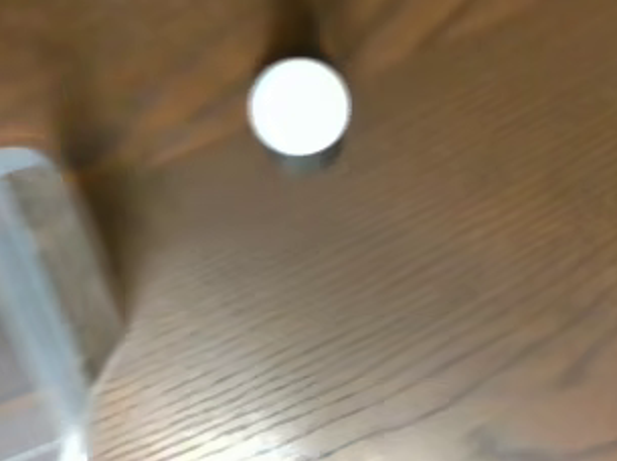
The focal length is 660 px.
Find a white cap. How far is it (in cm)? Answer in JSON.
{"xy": [300, 98], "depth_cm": 20.0}
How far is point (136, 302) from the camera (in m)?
0.314
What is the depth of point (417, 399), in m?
0.320
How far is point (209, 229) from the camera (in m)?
0.313
